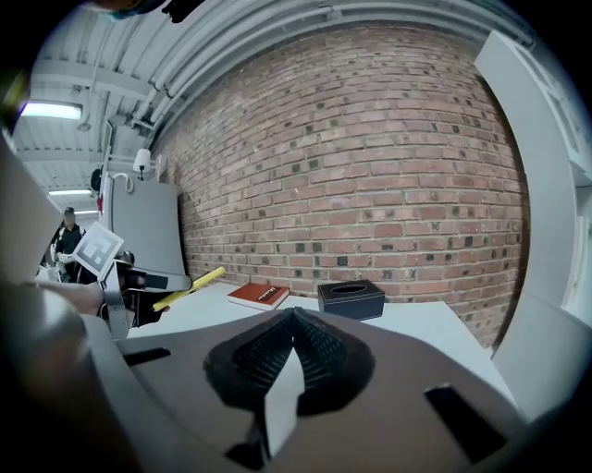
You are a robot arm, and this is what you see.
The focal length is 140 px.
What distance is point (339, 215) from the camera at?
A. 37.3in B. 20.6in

B

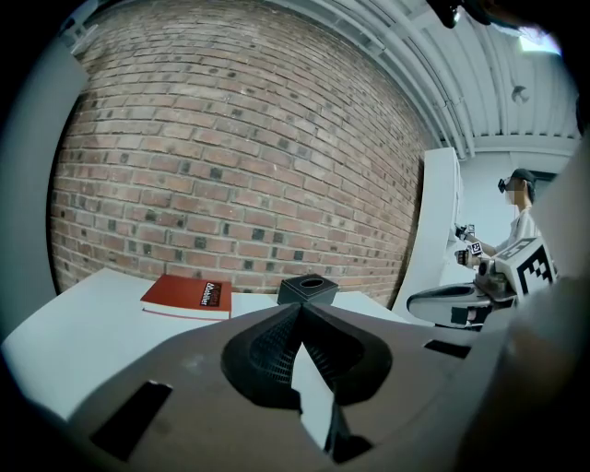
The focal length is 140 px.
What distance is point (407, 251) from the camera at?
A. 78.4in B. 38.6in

B

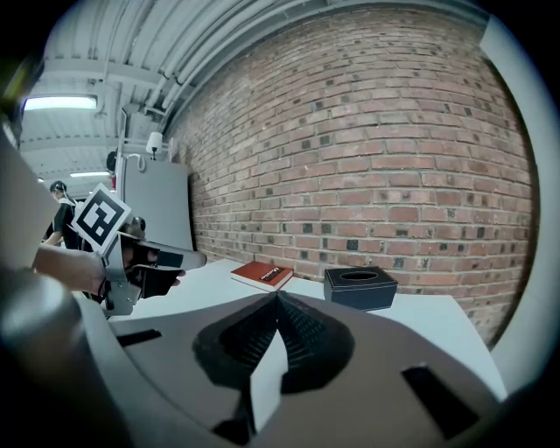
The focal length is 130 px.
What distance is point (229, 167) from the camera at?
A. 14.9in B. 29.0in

B

